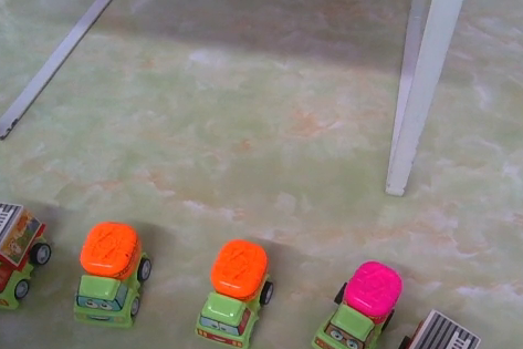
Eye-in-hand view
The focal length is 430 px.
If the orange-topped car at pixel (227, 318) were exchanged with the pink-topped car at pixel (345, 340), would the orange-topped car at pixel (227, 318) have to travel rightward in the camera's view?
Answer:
yes
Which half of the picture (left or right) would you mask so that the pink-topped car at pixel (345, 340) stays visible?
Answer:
left
